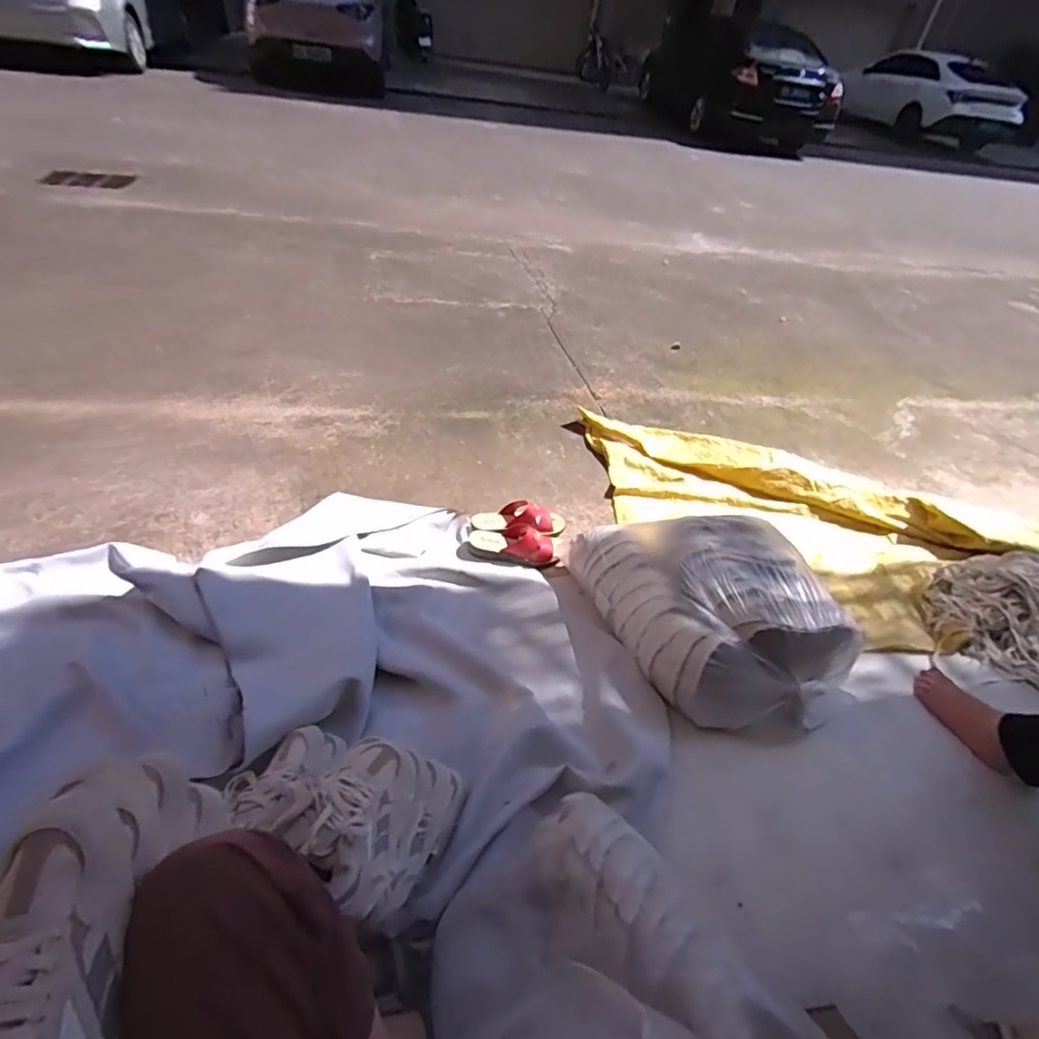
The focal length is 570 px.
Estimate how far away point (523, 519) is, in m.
1.36
